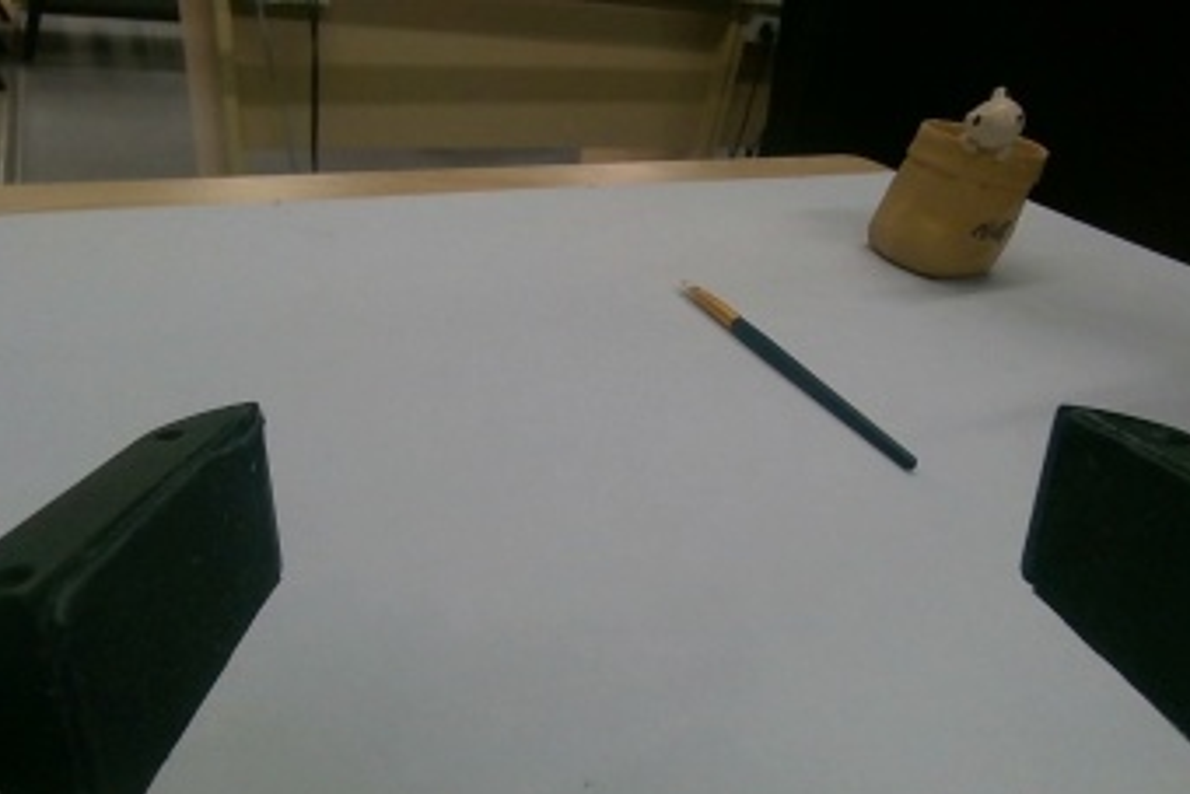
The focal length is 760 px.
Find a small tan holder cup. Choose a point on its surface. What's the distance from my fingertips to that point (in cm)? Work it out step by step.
Where the fingertips would meet: at (639, 463), depth ≈ 11.2 cm
Small tan holder cup: at (950, 211), depth ≈ 43.2 cm
Ahead = object depth − fingertip depth = 43.2 − 11.2 = 32.0 cm
Right of the fingertips ≈ 20.9 cm
Down from the fingertips ≈ -12.5 cm
Straight-line distance = √(ahead² + right² + down²) = √(32.0² + 20.9² + (-12.5)²) = 40.2 cm
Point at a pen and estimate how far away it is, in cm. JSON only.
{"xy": [708, 302], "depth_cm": 36.6}
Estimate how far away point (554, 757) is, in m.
0.170
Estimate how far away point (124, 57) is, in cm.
315.3
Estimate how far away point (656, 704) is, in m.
0.185
